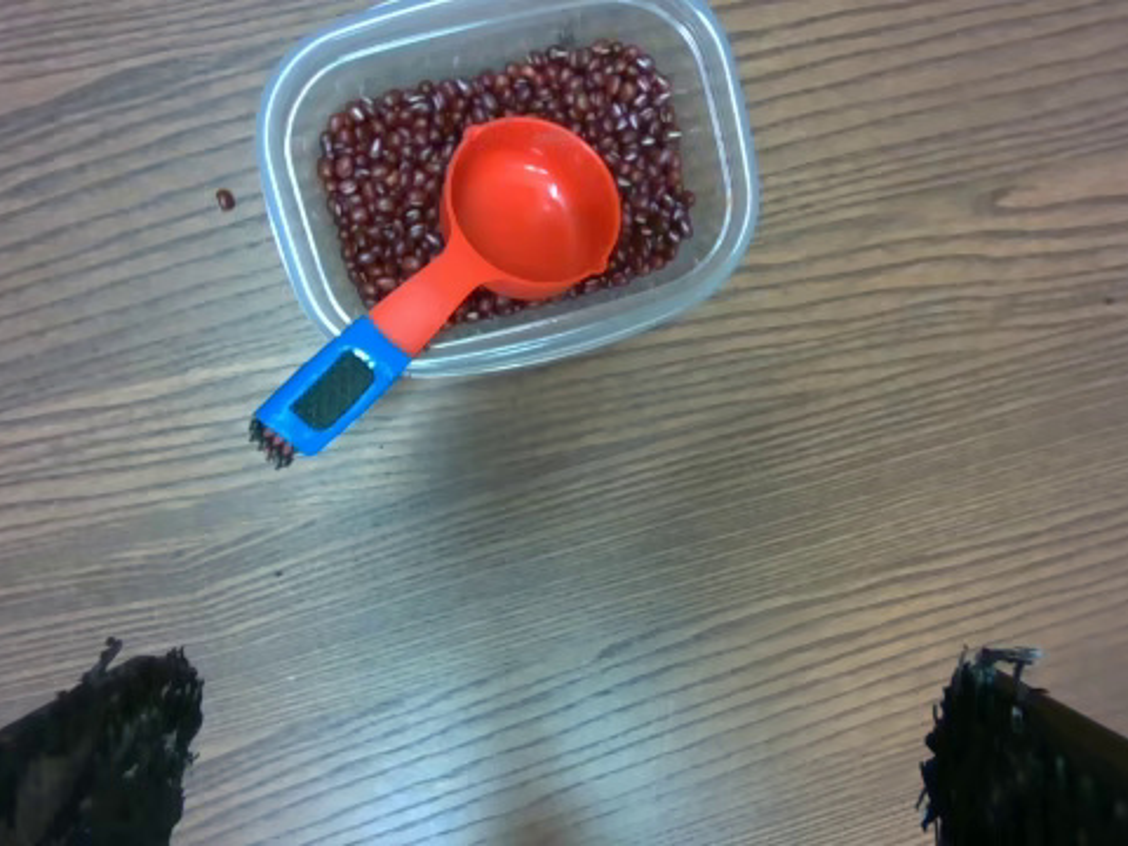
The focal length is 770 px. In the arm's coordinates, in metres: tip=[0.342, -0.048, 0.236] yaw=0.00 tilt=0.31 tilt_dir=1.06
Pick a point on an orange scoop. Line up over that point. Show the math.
Orange scoop: at (529, 207)
Where the gripper would land: (491, 411)
Gap right in the picture ≈ 0.013 m
Gap up in the picture ≈ 0.081 m
Picture right, in the arm's axes = (cos(yaw), sin(yaw)) = (cos(0.00), sin(0.00)) = (1.000, 0.000)
Picture up, in the arm's axes = (-sin(yaw), cos(yaw)) = (0.000, 1.000)
Move = gap right * picture right + gap up * picture up = 0.013 * (1.000, 0.000) + 0.081 * (0.000, 1.000) = (0.013, 0.081) m
Goal = tip + move = (0.342, -0.048) + (0.013, 0.081) = (0.355, 0.033) m
Length of the move = sqrt(0.013^2 + 0.081^2) = 0.082 m
Lined up already (within 0.02 m)? 0.082 >= 0.02, so no
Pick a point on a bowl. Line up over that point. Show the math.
Bowl: at (395, 45)
Where the gripper would land: (491, 411)
Gap right in the picture ≈ -0.032 m
Gap up in the picture ≈ 0.129 m
Picture right, in the arm's axes = (cos(yaw), sin(yaw)) = (cos(0.00), sin(0.00)) = (1.000, 0.000)
Picture up, in the arm's axes = (-sin(yaw), cos(yaw)) = (0.000, 1.000)
Move = gap right * picture right + gap up * picture up = -0.032 * (1.000, 0.000) + 0.129 * (0.000, 1.000) = (-0.032, 0.129) m
Goal = tip + move = (0.342, -0.048) + (-0.032, 0.129) = (0.310, 0.081) m
Length of the move = sqrt((-0.032)^2 + 0.129^2) = 0.133 m
Lined up already (within 0.02 m)? 0.133 >= 0.02, so no
